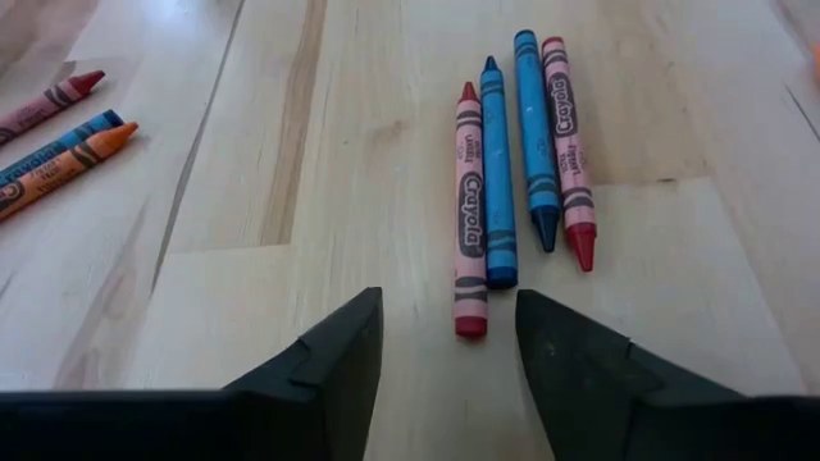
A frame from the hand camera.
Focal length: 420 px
Q: If the items were listed from top to bottom as they appear in the image, would the red crayon at [72, 88] come before the orange crayon at [55, 173]?
A: yes
Q: If the gripper were directly over the red crayon at [72, 88] but should be over the pink crayon at [470, 266], which way should it shift to correct the error, left or right?
A: right
Q: Which direction, left or right, would the red crayon at [72, 88] travel in this view if relocated to the gripper's other side?
A: right
Q: Once the picture is given a quarter turn to the right, is the orange crayon at [55, 173] positioned lower or higher than the pink crayon at [470, 266]?
A: higher
Q: Does the pink crayon at [470, 266] miss out on being the less distant of it and the red crayon at [72, 88] from the lens?
A: no
Q: Cropping in from just one edge, from which edge, bottom or top, would the pink crayon at [470, 266] survive longer than the orange crayon at [55, 173]?
A: top
